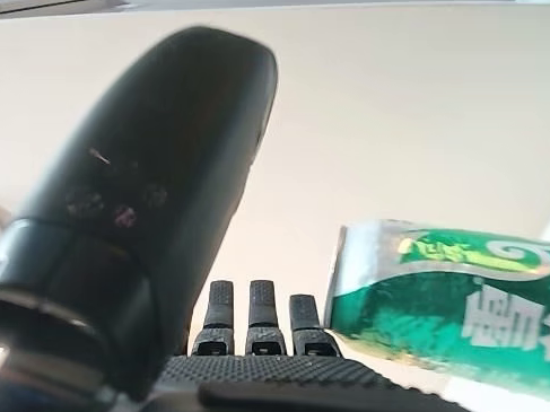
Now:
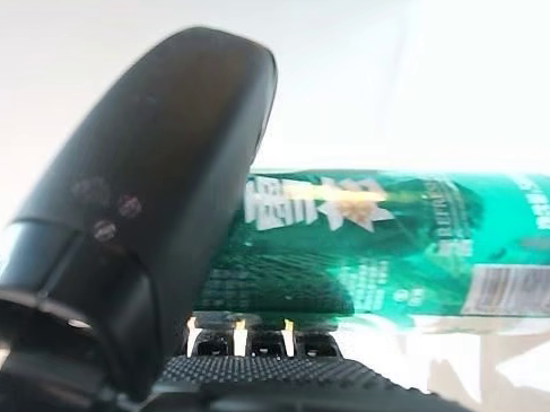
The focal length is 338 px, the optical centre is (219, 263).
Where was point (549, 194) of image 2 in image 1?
out of view
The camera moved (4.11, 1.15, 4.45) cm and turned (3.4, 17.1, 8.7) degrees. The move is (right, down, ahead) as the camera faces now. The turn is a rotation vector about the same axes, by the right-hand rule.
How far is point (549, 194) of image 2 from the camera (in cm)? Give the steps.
Match in image 1: out of view, so can't triangulate
Estimated depth ≈ 11.2 cm
